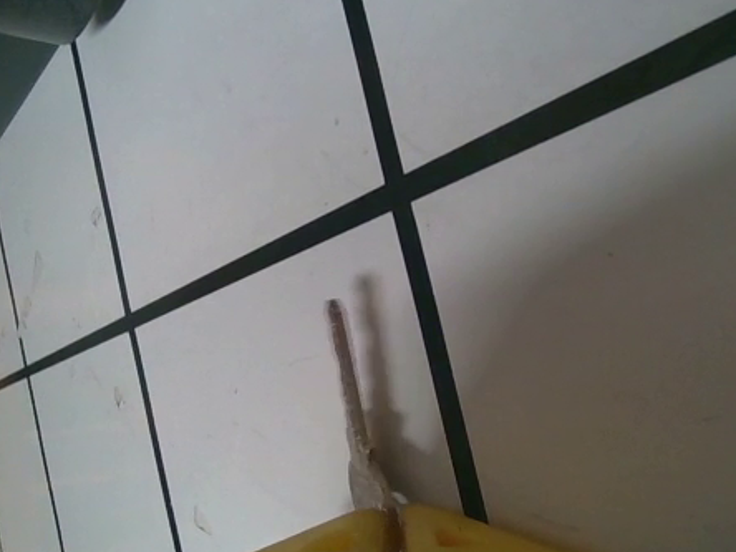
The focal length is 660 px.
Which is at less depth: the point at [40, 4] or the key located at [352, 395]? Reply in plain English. The key located at [352, 395], I think.
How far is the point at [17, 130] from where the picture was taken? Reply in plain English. I'd estimate 21.5 centimetres.
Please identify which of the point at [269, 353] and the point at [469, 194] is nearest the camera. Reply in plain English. The point at [469, 194] sits closer.
